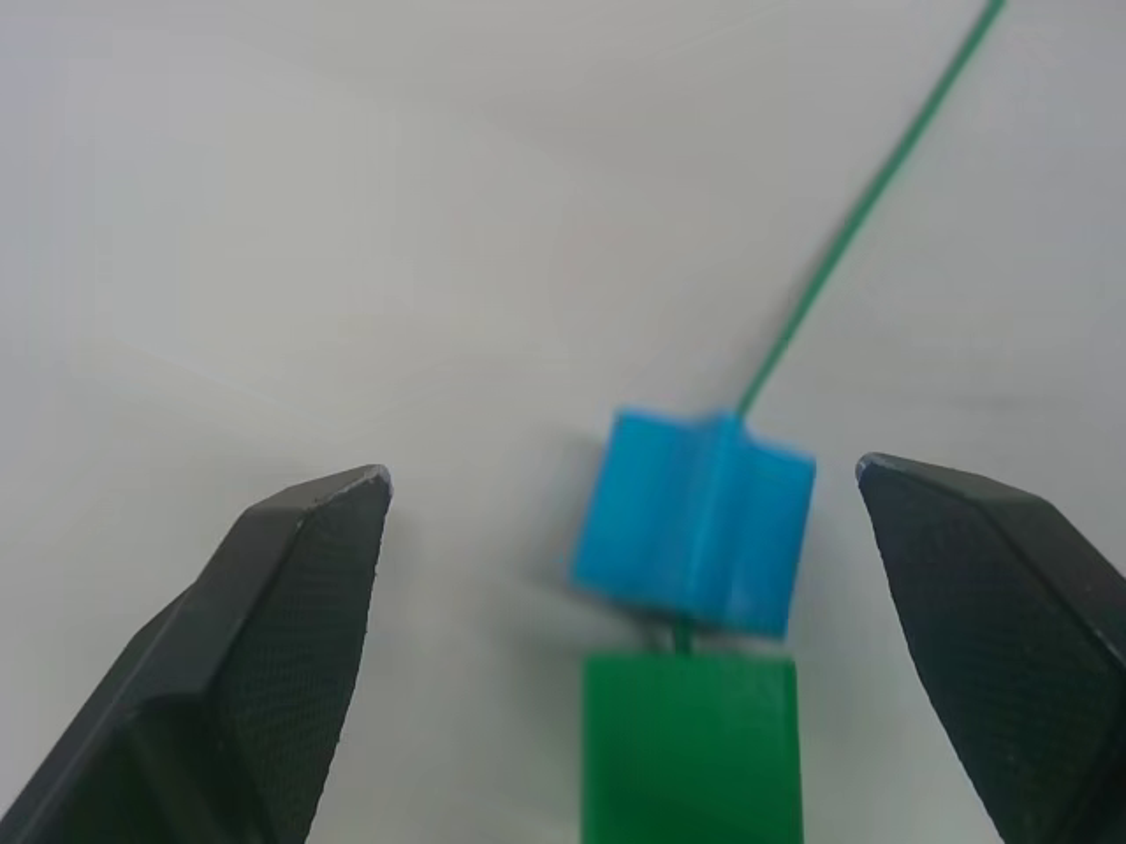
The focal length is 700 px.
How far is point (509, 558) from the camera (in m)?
0.110
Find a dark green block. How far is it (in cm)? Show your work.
Location: (690, 744)
Edge pixels: (583, 748), (799, 748)
Size in pixels = 799 − 583 = 216 px
Real size ≈ 2.6 cm
Depth = focal length × real size / size in pixels = 700 × 2.6 / 216 = 8.4 cm
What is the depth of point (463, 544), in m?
0.111
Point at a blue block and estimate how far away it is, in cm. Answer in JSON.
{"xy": [695, 521], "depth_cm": 9.4}
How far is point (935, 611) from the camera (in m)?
0.080
